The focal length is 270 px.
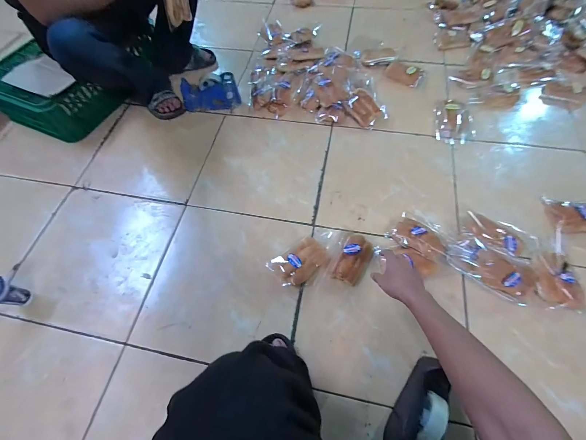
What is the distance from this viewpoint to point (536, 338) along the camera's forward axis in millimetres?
629

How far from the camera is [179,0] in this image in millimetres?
804

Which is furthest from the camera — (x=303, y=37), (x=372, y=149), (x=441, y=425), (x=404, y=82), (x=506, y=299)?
(x=303, y=37)

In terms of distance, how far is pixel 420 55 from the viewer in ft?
3.701

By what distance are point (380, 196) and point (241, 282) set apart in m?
0.489

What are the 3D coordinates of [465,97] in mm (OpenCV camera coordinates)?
(642, -457, 1004)

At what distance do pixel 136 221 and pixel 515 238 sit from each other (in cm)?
107.9

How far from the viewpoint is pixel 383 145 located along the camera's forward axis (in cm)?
91.2

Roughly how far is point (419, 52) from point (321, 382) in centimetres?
127.7

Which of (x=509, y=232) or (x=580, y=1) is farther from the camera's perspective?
(x=580, y=1)

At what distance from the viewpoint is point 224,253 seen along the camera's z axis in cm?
75.5

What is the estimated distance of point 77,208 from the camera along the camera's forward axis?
867 mm

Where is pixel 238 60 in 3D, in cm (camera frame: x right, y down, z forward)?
(-24.2, -70.9, 120.0)

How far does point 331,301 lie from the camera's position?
68.9 centimetres

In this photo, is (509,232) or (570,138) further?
(570,138)

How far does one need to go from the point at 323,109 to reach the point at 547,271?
2.626 ft

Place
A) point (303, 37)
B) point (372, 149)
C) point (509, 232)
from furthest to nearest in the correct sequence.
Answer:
point (303, 37), point (372, 149), point (509, 232)

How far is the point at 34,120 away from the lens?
1016 mm

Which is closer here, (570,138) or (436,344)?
(436,344)

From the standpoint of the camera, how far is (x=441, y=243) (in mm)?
705

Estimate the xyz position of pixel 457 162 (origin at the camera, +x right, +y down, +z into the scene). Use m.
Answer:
(0.531, -0.186, 0.871)

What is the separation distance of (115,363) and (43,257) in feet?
1.358

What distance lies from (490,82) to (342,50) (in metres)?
0.594
